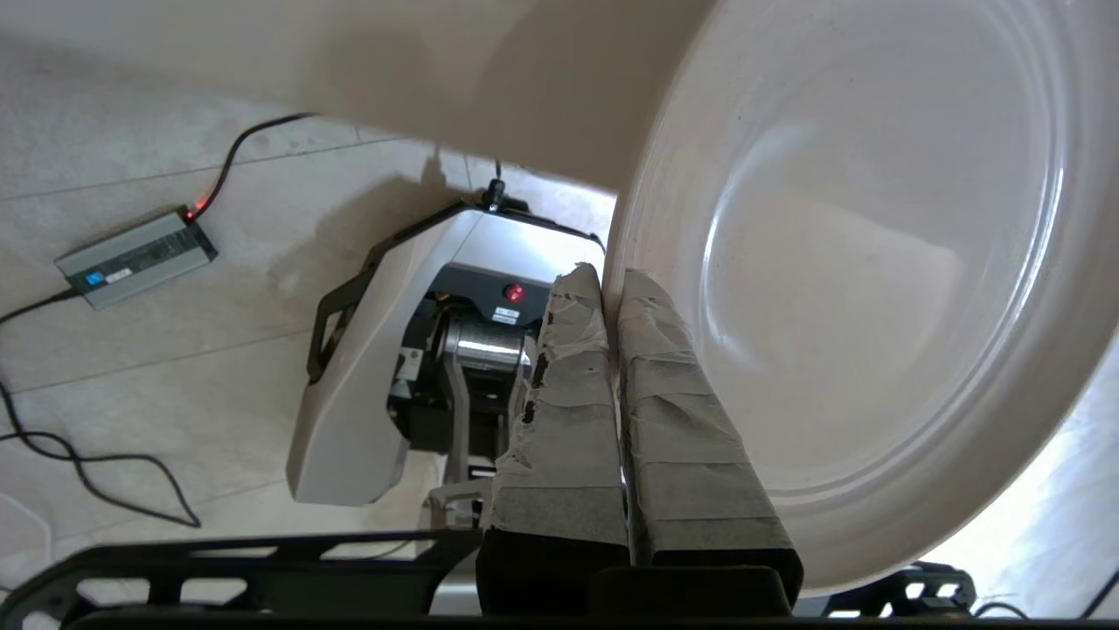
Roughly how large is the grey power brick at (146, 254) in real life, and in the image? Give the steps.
True size ≈ 22.6 cm
Opposite edges: (74, 286), (202, 231)
Size in the image = √((202 - 74)² + (286 - 231)²) = 139 px
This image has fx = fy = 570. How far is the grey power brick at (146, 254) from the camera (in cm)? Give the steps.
Depth = focal length · true size / size in the image = 570 · 22.6 / 139 = 92.7 cm
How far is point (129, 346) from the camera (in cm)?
104.7
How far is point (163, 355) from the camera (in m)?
1.072
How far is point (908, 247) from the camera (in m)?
0.176
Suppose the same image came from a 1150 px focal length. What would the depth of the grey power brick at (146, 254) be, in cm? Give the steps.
Depth = focal length · true size / size in the image = 1150 · 22.6 / 139 = 187.0 cm
